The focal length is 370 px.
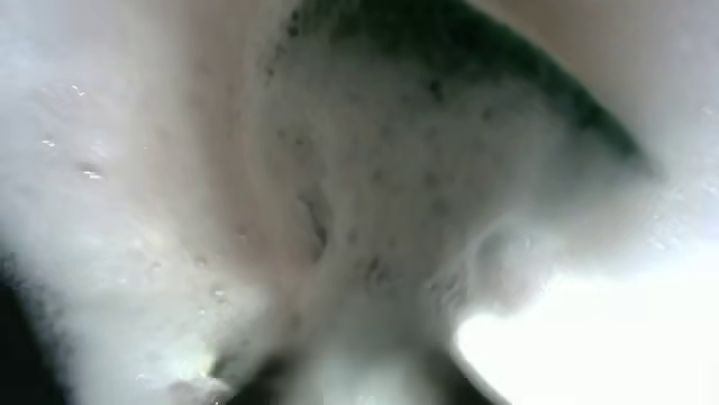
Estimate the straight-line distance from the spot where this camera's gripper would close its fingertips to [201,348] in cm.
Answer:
4.4

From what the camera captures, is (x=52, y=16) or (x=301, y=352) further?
(x=301, y=352)

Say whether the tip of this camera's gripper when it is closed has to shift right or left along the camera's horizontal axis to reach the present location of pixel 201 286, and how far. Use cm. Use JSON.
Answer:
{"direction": "left", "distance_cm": 3.9}

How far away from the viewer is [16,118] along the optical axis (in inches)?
2.71

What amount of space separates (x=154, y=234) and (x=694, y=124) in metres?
0.126

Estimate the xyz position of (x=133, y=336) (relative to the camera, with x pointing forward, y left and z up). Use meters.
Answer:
(0.097, 0.062, -0.036)

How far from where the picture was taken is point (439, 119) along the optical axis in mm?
80

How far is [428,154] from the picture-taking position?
81 millimetres

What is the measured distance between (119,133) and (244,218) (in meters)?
0.030

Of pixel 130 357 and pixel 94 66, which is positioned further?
pixel 130 357

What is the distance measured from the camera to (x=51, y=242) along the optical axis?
8.3cm

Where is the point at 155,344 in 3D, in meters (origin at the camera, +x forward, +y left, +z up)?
(0.099, 0.056, -0.039)

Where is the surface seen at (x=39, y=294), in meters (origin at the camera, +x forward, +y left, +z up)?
(0.089, 0.080, -0.022)

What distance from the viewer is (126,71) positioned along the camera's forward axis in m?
0.065

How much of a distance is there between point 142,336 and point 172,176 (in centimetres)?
5.0

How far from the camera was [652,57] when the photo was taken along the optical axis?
76 mm

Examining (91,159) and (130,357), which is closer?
(91,159)

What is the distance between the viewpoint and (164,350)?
0.100m

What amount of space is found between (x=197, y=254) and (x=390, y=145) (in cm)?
5.2

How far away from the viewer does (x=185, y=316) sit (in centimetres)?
9.4

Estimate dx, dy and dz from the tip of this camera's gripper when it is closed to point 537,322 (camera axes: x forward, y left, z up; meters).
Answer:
(0.017, -0.055, -0.003)

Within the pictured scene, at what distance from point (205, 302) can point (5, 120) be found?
0.181ft

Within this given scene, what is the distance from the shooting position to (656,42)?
0.243ft
